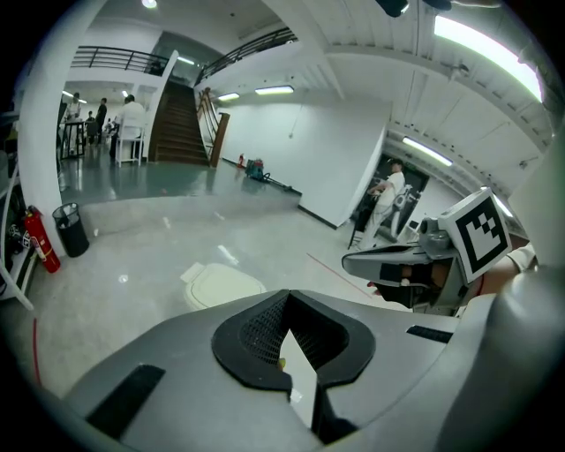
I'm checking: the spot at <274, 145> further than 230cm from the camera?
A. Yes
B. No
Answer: A.
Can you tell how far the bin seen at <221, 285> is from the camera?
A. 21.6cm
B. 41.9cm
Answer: B.
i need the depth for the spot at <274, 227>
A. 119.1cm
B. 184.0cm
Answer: B.
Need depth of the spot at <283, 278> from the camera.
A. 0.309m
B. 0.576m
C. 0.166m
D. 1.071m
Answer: D.
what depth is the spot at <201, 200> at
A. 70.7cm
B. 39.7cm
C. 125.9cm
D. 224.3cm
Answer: C.
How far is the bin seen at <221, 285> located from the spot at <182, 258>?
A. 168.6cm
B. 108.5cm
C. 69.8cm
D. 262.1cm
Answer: C.
